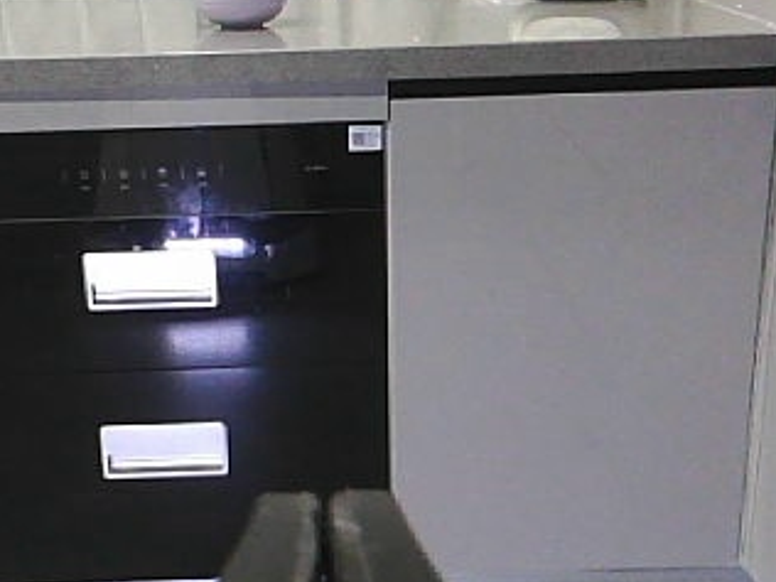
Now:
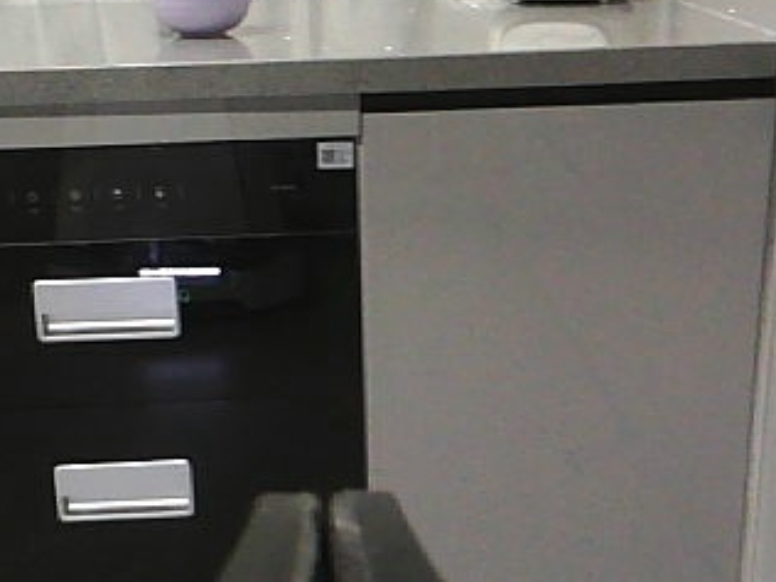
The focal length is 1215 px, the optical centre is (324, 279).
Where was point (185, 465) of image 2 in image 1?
[220, 427]
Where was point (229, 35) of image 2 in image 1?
[265, 27]
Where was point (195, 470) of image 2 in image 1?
[229, 432]
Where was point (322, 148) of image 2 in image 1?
[353, 131]
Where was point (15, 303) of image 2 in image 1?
[67, 273]
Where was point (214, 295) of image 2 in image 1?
[250, 268]
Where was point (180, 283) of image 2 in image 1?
[218, 256]
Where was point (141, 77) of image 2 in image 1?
[185, 64]
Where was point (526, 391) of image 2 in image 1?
[541, 362]
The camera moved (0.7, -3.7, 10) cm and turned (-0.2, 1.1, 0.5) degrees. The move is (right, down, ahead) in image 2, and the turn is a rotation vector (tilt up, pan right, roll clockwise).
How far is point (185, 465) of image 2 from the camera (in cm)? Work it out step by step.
Same point in image 1: (220, 427)
Lens distortion: small
Corrected for the turn = (220, 427) rotated by (0.2, -1.1, -0.5) degrees = (198, 424)
Disparity in y = 424 − 465 = -41 px
Pixels from centre = 424 − 279 = 145 px
Depth = (focal length × move down − pixels from centre × move ahead) / disparity = (1215 × (-3.7) − 145 × 10) / (-41) = (-4495.5 − 1450) / (-41) = -5945.5 / (-41) = 145.0 cm
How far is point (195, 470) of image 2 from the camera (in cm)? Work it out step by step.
Same point in image 1: (229, 432)
Lens distortion: small
Corrected for the turn = (229, 432) rotated by (0.2, -1.1, -0.5) degrees = (207, 429)
Disparity in y = 429 − 470 = -41 px
Pixels from centre = 429 − 279 = 150 px
Depth = (focal length × move down − pixels from centre × move ahead) / disparity = (1215 × (-3.7) − 150 × 10) / (-41) = (-4495.5 − 1500) / (-41) = -5995.5 / (-41) = 146.2 cm
